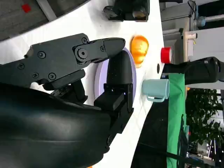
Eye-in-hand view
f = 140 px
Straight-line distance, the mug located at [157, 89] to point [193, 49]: 186 cm.
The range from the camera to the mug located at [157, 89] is 52 cm.
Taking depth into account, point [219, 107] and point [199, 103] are 53 cm apart.
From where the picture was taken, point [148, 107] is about 65 cm away.
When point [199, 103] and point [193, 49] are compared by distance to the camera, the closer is point [193, 49].
